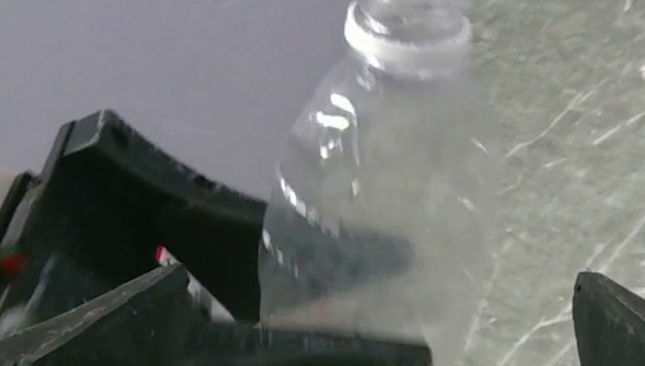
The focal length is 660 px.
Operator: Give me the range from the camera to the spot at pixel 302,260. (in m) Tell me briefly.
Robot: The spot at pixel 302,260 sits 0.198 m from the camera.
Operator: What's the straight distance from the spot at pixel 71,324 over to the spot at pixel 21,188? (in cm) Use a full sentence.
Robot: The actual distance between the spot at pixel 71,324 and the spot at pixel 21,188 is close to 11.2 cm.
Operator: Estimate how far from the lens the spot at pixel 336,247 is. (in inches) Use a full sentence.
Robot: The z-distance from the camera to the spot at pixel 336,247 is 7.6 in.
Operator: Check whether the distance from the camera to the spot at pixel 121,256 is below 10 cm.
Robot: No.
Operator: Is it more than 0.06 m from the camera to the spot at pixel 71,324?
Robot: Yes.
